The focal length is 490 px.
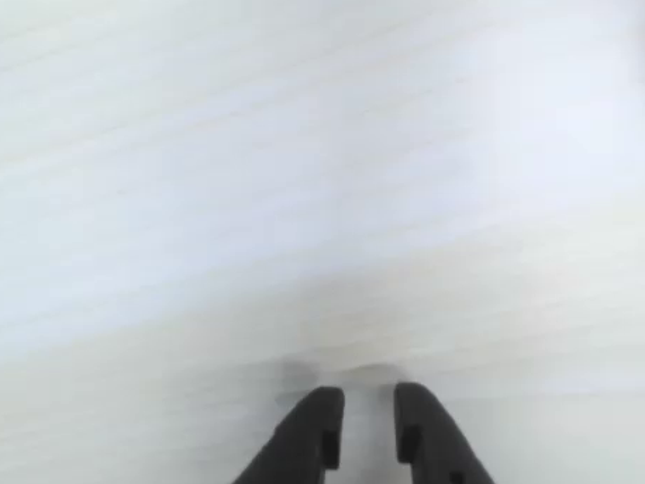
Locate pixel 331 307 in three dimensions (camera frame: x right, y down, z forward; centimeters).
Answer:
(0.3, 1.8, 13.6)

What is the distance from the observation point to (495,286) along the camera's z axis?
0.131m

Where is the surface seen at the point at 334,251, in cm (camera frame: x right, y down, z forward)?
(0.3, 0.3, 13.5)

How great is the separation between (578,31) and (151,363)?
0.474 feet

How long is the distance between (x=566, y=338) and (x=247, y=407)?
0.089 m

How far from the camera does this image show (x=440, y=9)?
0.129 metres

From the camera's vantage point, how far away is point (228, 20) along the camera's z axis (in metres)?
0.135

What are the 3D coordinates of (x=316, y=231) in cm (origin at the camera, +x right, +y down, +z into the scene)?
(-0.2, -0.3, 13.5)

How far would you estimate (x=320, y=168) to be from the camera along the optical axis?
133mm

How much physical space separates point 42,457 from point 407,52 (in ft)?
0.531

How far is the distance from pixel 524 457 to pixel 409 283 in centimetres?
5.6

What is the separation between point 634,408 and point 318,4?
0.440 ft

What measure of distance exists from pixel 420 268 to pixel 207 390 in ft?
0.230

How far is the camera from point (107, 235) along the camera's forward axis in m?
0.141

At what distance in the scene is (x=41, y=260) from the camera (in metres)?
0.144

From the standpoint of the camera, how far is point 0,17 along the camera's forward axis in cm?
14.4

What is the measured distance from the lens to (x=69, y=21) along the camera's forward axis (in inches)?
5.55

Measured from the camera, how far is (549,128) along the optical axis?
4.99 inches
